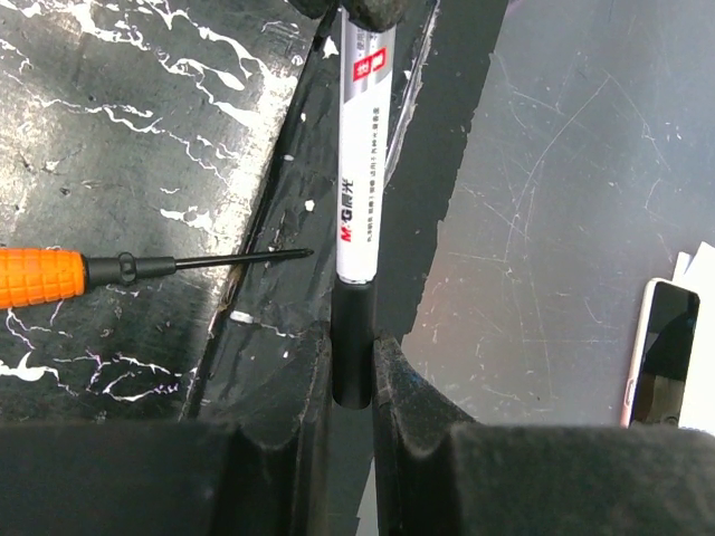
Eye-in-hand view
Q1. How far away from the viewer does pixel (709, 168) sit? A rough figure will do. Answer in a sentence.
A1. The depth of pixel (709, 168) is 19 inches.

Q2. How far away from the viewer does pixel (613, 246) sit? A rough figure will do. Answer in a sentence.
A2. The depth of pixel (613, 246) is 17 inches.

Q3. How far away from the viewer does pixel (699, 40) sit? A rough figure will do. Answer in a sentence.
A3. The depth of pixel (699, 40) is 19 inches.

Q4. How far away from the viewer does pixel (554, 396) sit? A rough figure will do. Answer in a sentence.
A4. The depth of pixel (554, 396) is 16 inches.

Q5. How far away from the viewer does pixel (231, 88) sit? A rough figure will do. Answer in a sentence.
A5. The depth of pixel (231, 88) is 10 inches.

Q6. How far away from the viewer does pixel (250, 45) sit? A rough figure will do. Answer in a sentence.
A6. The depth of pixel (250, 45) is 11 inches.

